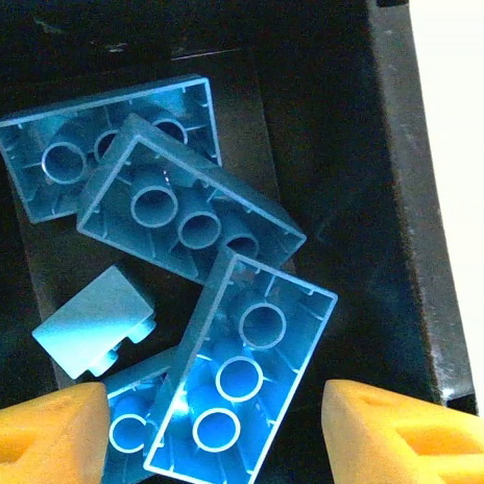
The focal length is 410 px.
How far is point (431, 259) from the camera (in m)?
0.085
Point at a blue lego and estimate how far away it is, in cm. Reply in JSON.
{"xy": [259, 320], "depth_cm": 12.0}
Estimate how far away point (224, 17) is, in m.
0.122
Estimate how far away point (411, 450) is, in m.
0.062
